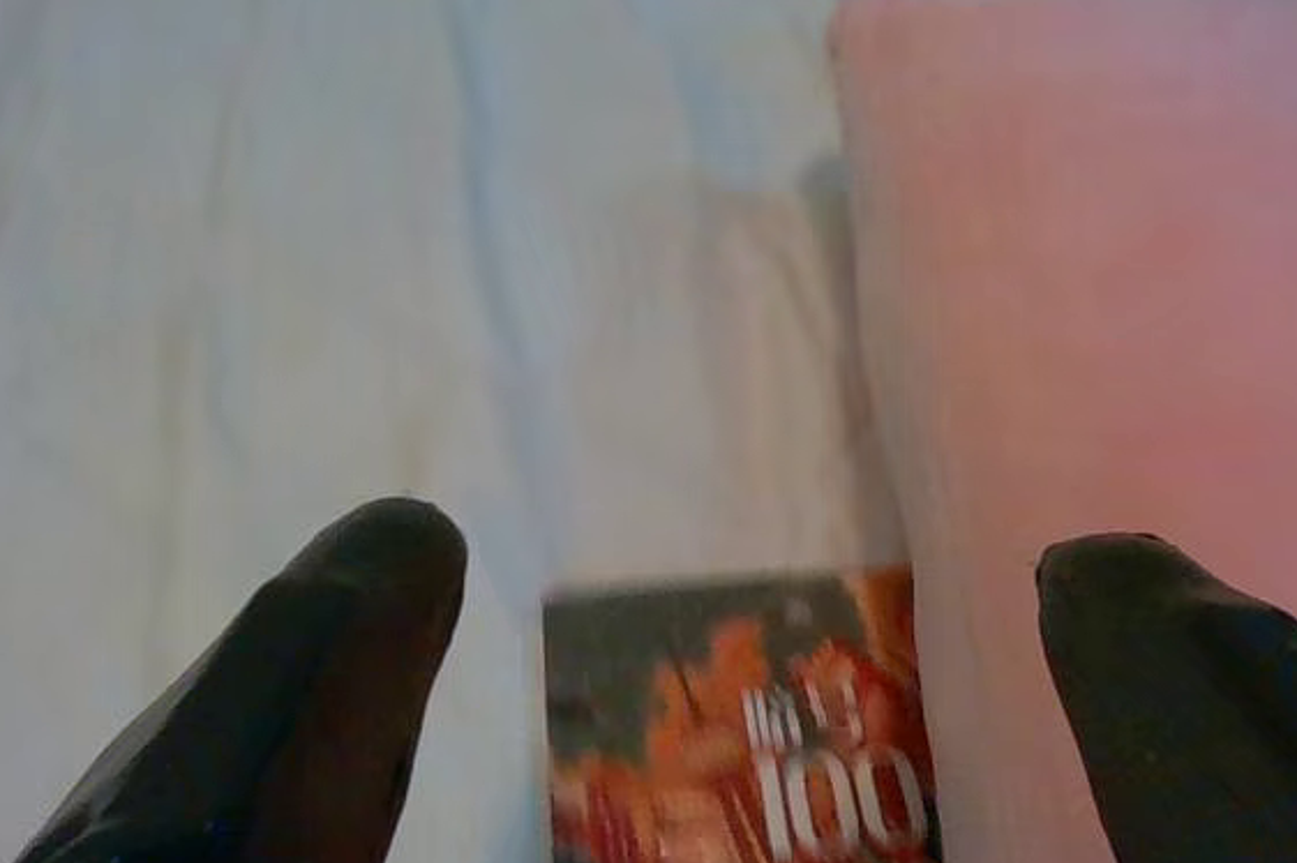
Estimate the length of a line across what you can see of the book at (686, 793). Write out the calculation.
Actual span ≈ 9.7 cm
Opposite edges: (552, 800), (933, 783)
Apparent span = √((933 - 552)² + (800 - 783)²) = 381 px
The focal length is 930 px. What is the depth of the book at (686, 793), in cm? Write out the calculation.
Depth = focal length × actual span / apparent span = 930 × 9.7 / 381 = 23.7 cm
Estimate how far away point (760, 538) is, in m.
0.28
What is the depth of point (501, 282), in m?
0.33
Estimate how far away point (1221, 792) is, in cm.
7.1
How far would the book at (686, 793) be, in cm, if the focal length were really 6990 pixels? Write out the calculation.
Depth = focal length × actual span / apparent span = 6990 × 9.7 / 381 = 178.0 cm
